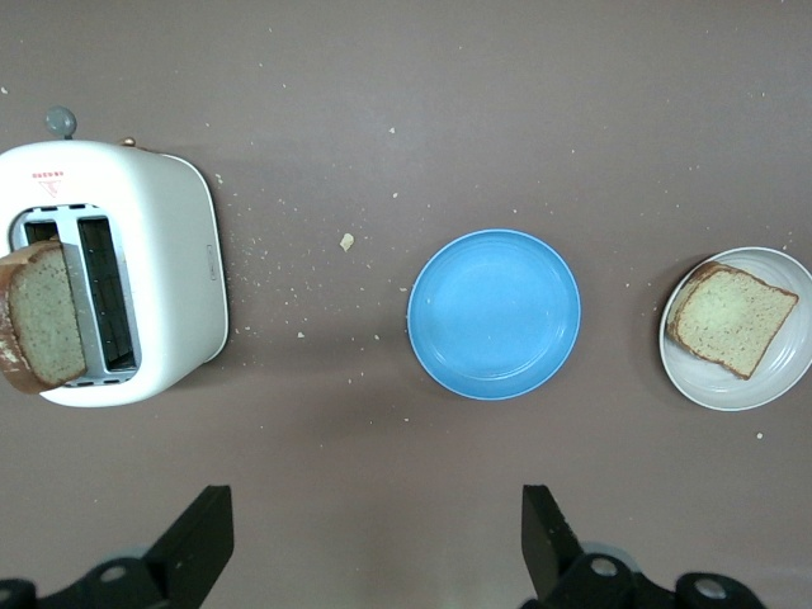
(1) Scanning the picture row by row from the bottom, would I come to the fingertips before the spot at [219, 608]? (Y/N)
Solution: N
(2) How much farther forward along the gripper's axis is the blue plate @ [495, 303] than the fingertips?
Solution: 16.5 in
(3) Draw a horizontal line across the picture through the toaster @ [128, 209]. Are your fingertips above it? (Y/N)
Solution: N
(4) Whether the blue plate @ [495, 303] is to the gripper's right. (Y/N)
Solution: Y
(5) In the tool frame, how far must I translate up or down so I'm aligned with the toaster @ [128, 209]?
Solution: 4.8 in up
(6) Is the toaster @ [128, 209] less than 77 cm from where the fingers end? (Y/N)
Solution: Y
